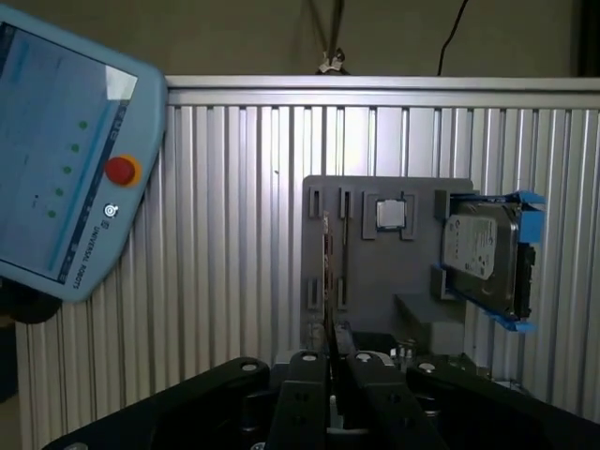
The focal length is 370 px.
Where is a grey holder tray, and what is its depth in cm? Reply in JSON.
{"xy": [375, 272], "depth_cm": 45.6}
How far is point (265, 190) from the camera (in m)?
0.46
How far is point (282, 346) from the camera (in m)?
0.47
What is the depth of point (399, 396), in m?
0.09
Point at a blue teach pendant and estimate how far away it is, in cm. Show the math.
Location: (67, 168)
Edges: (83, 38), (83, 298)
Apparent size = 298 − 38 = 260 px
True size ≈ 29.7 cm
Distance = focal length × true size ÷ apparent size = 370 × 29.7 ÷ 260 = 42.3 cm
